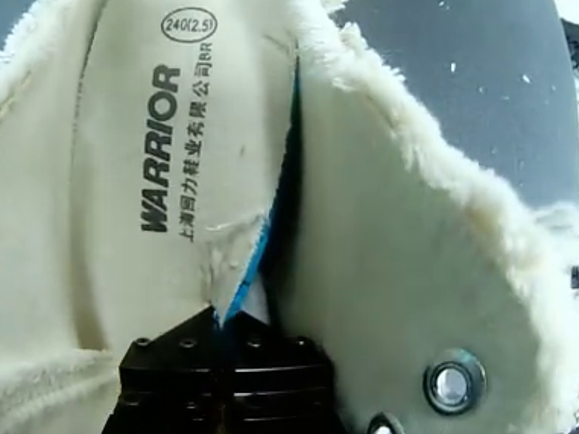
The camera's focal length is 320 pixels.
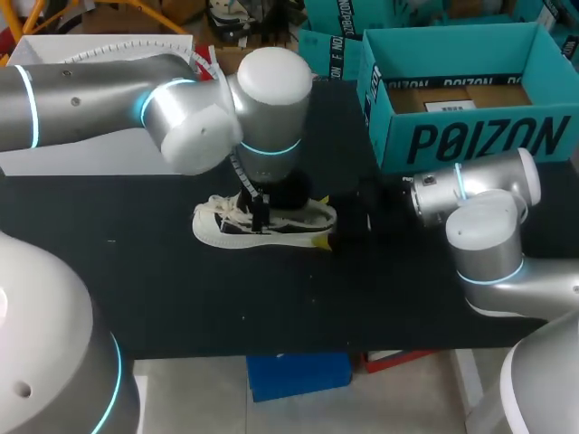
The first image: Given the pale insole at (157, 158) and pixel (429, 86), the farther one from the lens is pixel (429, 86).
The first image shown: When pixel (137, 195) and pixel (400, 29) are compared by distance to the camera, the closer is pixel (137, 195).
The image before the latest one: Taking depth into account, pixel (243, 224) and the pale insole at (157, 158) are 3 centimeters apart.
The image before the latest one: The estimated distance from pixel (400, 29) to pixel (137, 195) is 12 centimeters.
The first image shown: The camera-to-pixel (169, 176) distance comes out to 8 centimeters.
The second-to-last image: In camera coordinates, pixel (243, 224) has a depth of 9 centimeters.
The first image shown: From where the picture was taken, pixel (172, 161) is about 8 centimeters away.
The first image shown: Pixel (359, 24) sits 11 centimeters from the camera.
